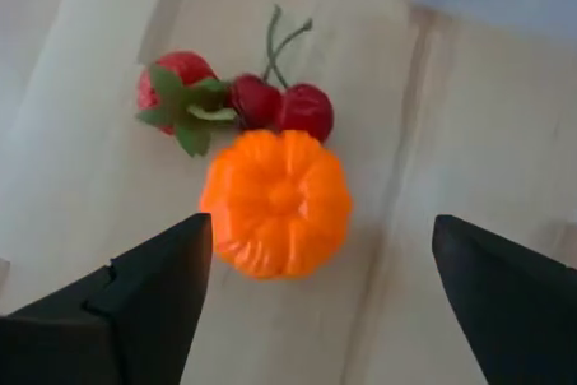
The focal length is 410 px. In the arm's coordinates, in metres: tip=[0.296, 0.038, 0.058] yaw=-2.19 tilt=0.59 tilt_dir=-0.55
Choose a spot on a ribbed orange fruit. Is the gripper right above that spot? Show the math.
Ribbed orange fruit: pixel (277, 205)
Spot straight below the gripper: (321, 236)
Gap right in the picture: about -0.014 m
Gap up in the picture: about 0.010 m
Picture right, in the arm's axes = (cos(yaw), sin(yaw)) = (cos(-2.19), sin(-2.19)) = (-0.580, -0.814)
Picture up, in the arm's axes = (-sin(yaw), cos(yaw)) = (0.814, -0.580)
Move = gap right * picture right + gap up * picture up = -0.014 * (-0.580, -0.814) + 0.010 * (0.814, -0.580) = (0.016, 0.006) m
Goal = tip + move = (0.296, 0.038) + (0.016, 0.006) = (0.312, 0.044) m
Distance to move = sqrt(0.016^2 + 0.006^2) = 0.017 m
Lined up (within 0.02 m)? 0.017 < 0.02, so yes
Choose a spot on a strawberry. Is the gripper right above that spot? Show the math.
Strawberry: pixel (175, 84)
Spot straight below the gripper: (321, 236)
Gap right in the picture: about -0.049 m
Gap up in the picture: about 0.052 m
Picture right, in the arm's axes = (cos(yaw), sin(yaw)) = (cos(-2.19), sin(-2.19)) = (-0.580, -0.814)
Picture up, in the arm's axes = (-sin(yaw), cos(yaw)) = (0.814, -0.580)
Move = gap right * picture right + gap up * picture up = -0.049 * (-0.580, -0.814) + 0.052 * (0.814, -0.580) = (0.071, 0.010) m
Goal = tip + move = (0.296, 0.038) + (0.071, 0.010) = (0.367, 0.048) m
Distance to move = sqrt(0.071^2 + 0.010^2) = 0.072 m
Lined up (within 0.02 m)? 0.072 >= 0.02, so no
